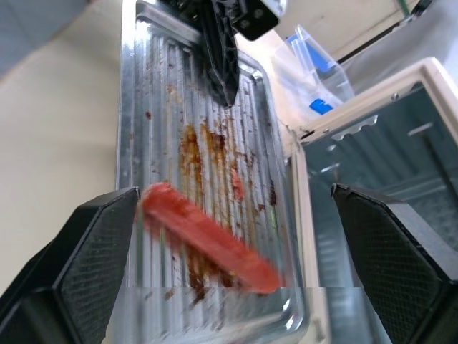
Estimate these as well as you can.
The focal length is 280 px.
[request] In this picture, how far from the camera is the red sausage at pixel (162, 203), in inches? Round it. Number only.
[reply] 6
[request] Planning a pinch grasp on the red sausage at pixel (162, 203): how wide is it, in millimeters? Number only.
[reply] 18
